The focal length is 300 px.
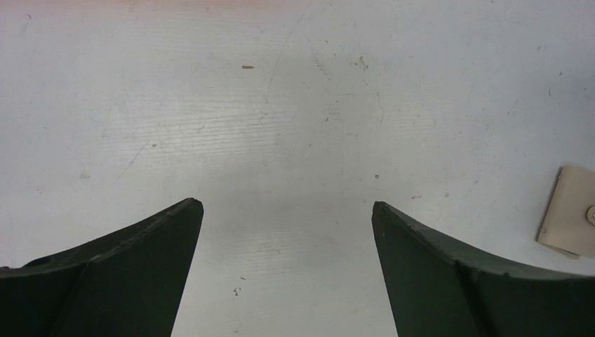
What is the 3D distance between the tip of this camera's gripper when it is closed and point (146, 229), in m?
0.066

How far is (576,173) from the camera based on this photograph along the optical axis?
0.396 m

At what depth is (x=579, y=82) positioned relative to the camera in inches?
15.37

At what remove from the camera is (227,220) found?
0.321 metres

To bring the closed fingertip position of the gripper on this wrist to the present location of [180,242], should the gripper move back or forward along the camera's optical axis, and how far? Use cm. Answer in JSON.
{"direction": "back", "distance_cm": 2.6}

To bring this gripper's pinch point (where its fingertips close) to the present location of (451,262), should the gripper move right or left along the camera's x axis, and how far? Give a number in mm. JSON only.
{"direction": "right", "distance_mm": 44}

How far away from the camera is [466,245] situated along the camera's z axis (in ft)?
0.290

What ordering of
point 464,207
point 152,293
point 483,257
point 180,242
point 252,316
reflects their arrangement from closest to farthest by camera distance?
point 483,257 → point 152,293 → point 180,242 → point 252,316 → point 464,207

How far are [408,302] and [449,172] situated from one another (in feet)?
0.999

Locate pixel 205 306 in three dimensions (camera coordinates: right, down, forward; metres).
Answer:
(-0.096, 0.143, 0.322)

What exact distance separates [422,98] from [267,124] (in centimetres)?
18.3

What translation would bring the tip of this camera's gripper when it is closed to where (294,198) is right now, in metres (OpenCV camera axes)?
(0.003, 0.012, 0.183)

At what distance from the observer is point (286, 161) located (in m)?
0.329

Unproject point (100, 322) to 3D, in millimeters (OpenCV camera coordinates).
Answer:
(-48, 37, 74)

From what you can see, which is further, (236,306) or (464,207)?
(464,207)

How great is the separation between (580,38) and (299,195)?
1.364 feet

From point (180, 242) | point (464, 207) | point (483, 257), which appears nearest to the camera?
point (483, 257)

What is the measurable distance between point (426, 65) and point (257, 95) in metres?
0.201

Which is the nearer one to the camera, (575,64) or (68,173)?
(68,173)

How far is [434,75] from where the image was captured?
0.354m

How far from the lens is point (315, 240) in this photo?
34.0cm

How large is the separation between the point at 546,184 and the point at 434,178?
16.2cm

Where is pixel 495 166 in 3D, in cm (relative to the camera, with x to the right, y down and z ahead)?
(24.8, -0.8, 37.5)

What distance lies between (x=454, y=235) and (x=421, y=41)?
0.773 ft

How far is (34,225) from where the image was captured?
0.949 ft

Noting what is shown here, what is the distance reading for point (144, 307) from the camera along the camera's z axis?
95mm

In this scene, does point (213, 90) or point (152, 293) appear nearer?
point (152, 293)
